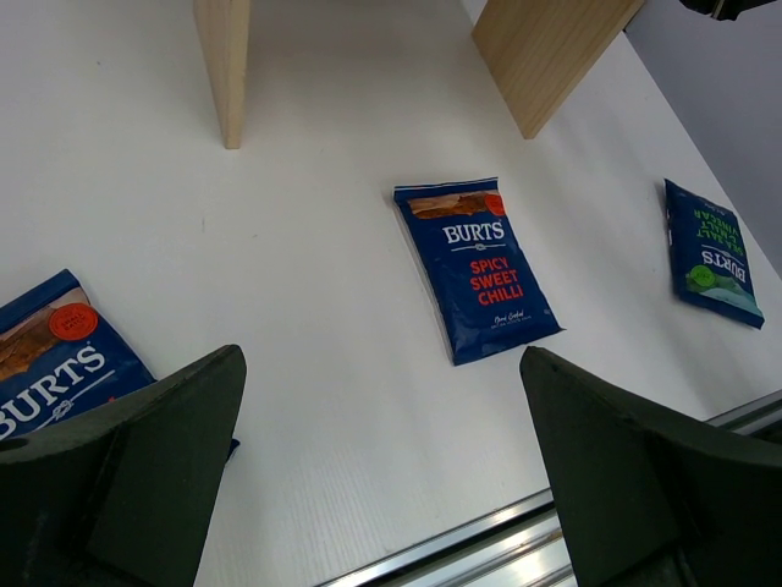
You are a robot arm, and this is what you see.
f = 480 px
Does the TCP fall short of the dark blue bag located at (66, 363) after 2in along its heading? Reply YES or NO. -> YES.
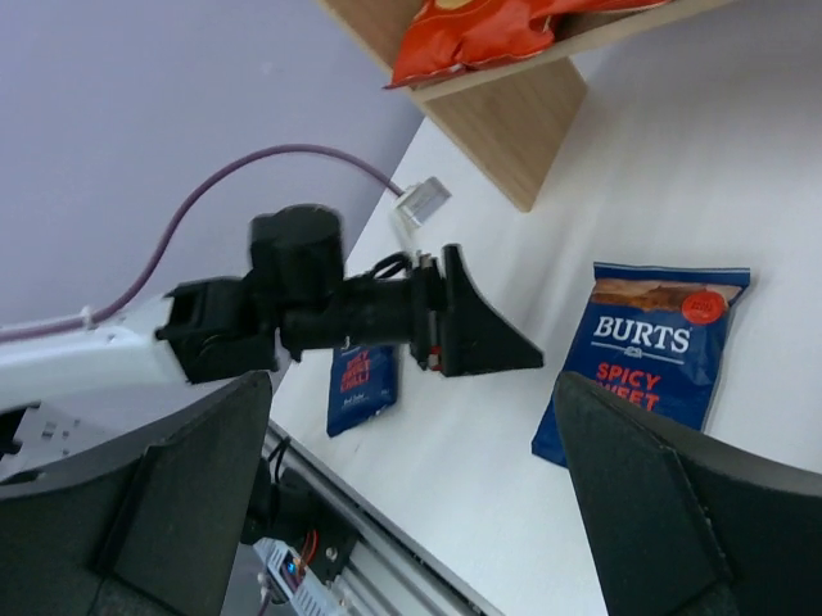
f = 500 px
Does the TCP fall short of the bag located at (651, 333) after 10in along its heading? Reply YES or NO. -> NO.
